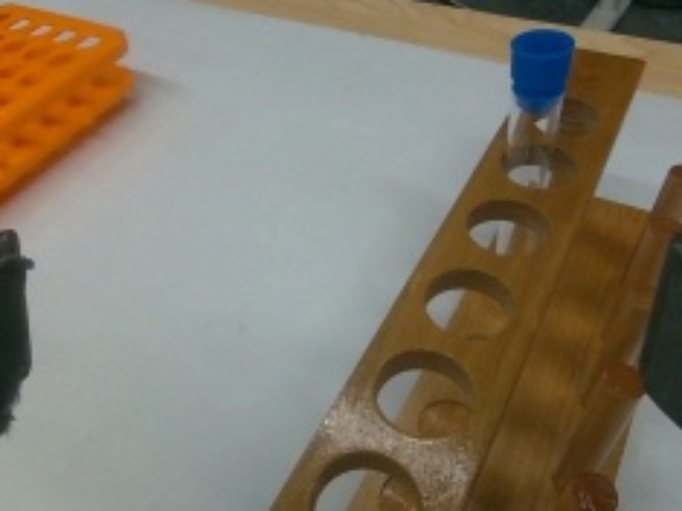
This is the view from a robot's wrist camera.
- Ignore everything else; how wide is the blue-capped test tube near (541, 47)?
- 0.014 meters
